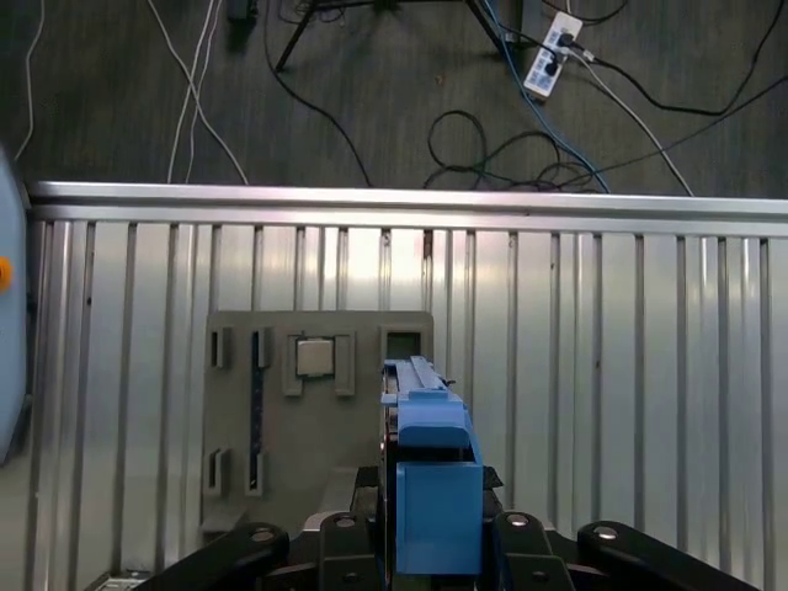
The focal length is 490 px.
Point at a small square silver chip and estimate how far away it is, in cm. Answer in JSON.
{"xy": [317, 357], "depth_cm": 43.4}
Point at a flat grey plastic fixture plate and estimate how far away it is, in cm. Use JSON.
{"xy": [240, 408], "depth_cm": 44.0}
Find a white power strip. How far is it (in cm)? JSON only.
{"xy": [546, 56], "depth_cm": 130.5}
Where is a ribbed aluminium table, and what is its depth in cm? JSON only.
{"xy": [616, 371], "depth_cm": 45.2}
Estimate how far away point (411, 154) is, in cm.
131.3
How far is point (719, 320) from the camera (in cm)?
45.6
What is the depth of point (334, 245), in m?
0.459
